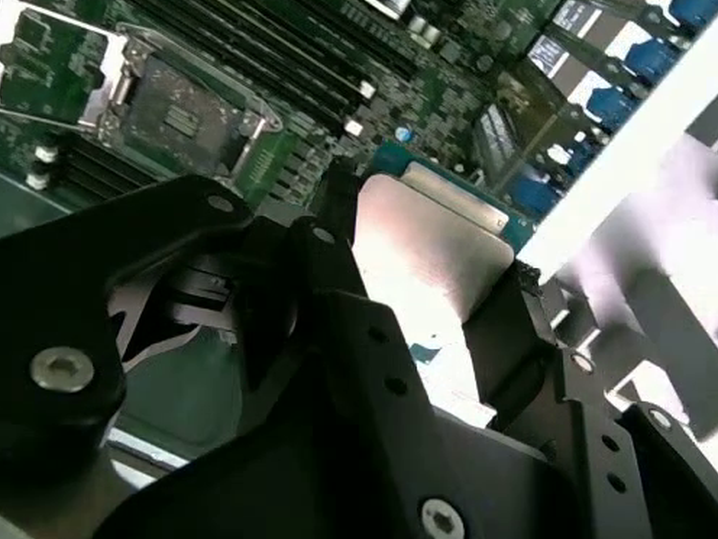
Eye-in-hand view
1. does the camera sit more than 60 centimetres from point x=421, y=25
no
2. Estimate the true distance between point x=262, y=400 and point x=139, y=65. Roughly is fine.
29 centimetres
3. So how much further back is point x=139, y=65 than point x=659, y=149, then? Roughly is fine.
15 centimetres
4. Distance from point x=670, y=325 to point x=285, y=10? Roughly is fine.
29 centimetres
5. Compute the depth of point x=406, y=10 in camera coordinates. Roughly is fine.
25 centimetres
